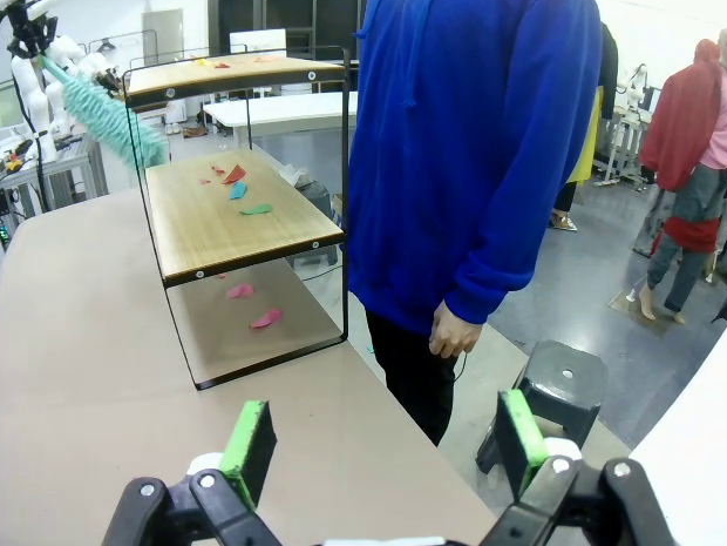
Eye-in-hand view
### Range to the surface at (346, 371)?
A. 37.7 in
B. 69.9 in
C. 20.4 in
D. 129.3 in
C. 20.4 in

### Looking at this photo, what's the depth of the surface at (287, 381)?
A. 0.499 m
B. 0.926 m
A. 0.499 m

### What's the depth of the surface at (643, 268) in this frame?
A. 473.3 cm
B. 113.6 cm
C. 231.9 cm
C. 231.9 cm

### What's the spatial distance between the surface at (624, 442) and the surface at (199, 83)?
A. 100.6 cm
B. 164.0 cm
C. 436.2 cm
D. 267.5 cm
B. 164.0 cm

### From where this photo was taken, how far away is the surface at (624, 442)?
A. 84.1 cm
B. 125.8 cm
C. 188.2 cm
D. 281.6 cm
B. 125.8 cm

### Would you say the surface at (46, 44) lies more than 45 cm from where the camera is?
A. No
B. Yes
B. Yes

